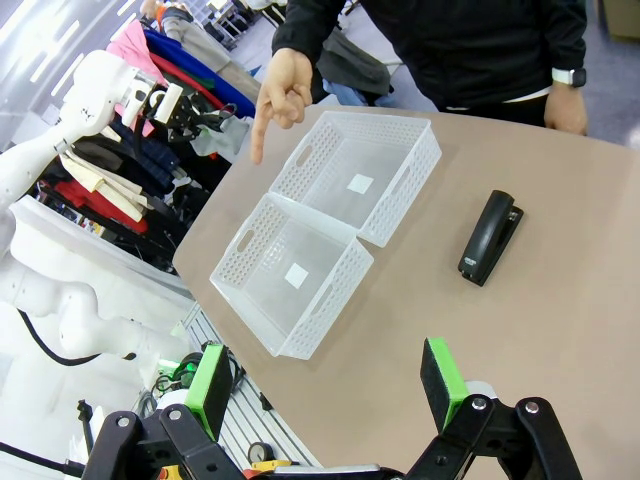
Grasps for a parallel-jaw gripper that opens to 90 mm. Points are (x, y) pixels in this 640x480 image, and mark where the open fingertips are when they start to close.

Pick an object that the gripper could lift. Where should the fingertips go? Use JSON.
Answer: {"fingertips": [[471, 229], [511, 248]]}

